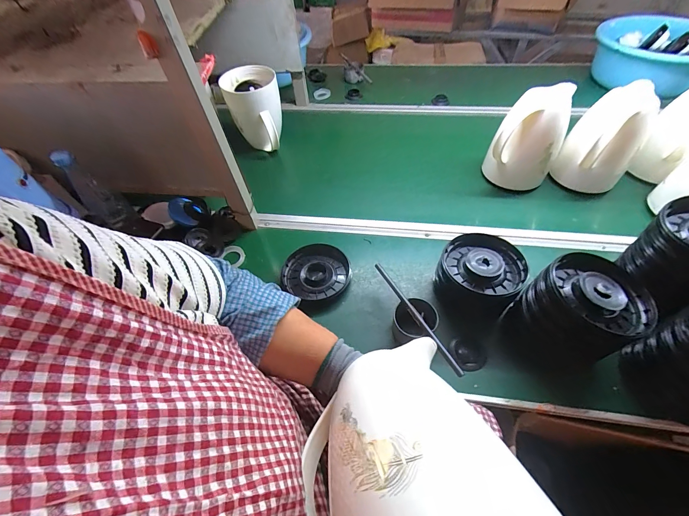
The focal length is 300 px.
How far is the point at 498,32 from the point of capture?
1862mm

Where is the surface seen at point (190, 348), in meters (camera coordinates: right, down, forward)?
(-0.123, 0.072, 0.243)

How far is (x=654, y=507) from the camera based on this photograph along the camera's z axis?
1.748 feet

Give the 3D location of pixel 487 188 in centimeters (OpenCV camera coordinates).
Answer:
(35.3, -17.2, 75.2)

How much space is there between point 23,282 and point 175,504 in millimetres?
142

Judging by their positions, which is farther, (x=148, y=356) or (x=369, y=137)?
(x=369, y=137)

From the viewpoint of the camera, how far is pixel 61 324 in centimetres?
16.6

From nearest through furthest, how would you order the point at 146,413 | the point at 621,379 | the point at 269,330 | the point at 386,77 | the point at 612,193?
the point at 146,413, the point at 269,330, the point at 621,379, the point at 612,193, the point at 386,77

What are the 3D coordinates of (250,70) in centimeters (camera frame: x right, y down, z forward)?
(-22.5, -45.1, 73.0)

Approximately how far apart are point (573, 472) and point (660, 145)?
718 mm

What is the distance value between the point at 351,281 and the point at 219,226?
0.34 meters

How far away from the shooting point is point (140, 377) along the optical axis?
7.87 inches

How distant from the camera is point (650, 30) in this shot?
3.063 feet

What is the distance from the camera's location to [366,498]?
19.0 centimetres

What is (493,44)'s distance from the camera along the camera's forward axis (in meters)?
1.95

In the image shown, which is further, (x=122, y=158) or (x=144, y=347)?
(x=122, y=158)

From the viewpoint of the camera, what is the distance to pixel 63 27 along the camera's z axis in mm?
612

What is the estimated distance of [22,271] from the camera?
0.517ft

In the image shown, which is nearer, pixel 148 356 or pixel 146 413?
pixel 146 413

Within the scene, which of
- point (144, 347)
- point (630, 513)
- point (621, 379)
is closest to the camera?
point (144, 347)

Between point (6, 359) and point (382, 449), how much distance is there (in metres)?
0.22

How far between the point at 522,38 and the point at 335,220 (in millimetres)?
2166

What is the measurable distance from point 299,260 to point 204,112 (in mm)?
321
